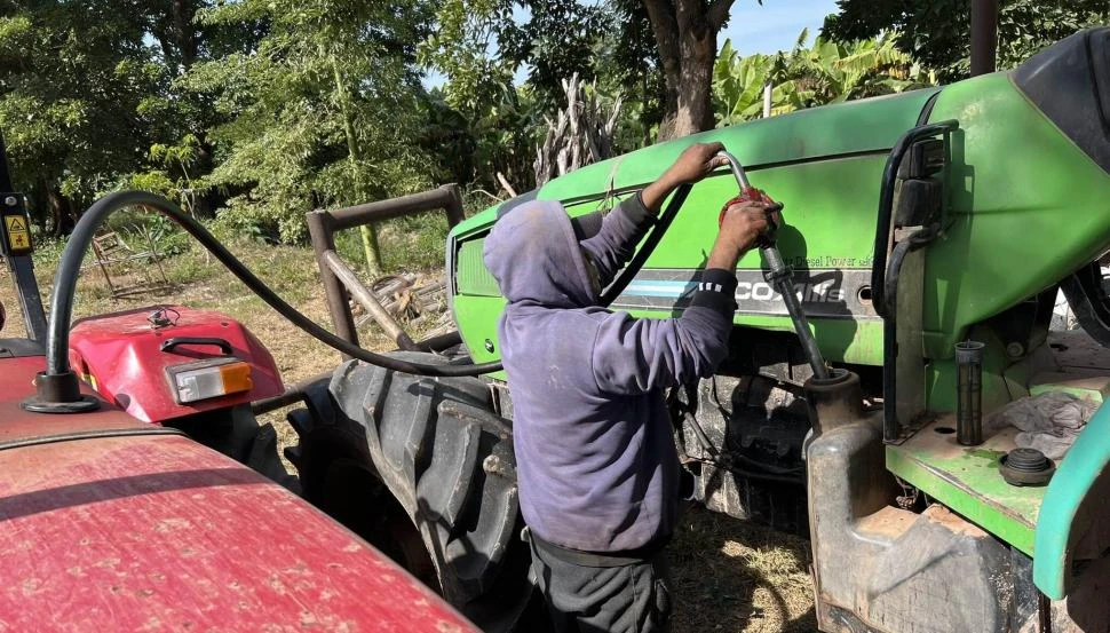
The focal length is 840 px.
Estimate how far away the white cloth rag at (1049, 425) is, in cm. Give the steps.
Opposite edges: (986, 416), (1070, 445)
True span ~ 18.1 cm
Apparent span = sqrt((1070 - 986)**2 + (445 - 416)**2) = 89 px
Distance from the camera = focal length * true span / apparent span = 840 * 18.1 / 89 = 170.8 cm
